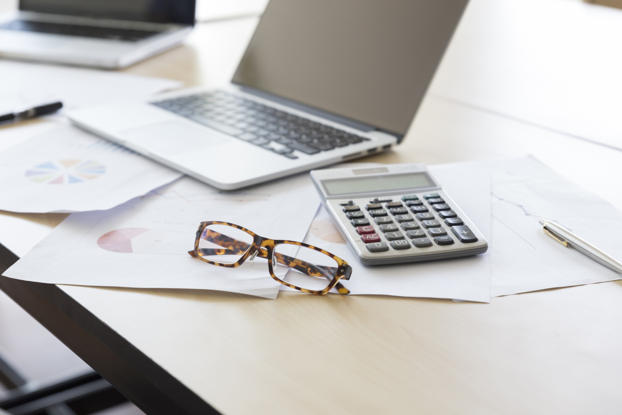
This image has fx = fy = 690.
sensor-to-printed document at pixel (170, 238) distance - 59.3cm
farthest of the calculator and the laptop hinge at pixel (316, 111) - the laptop hinge
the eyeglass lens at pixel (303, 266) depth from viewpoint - 54.9cm
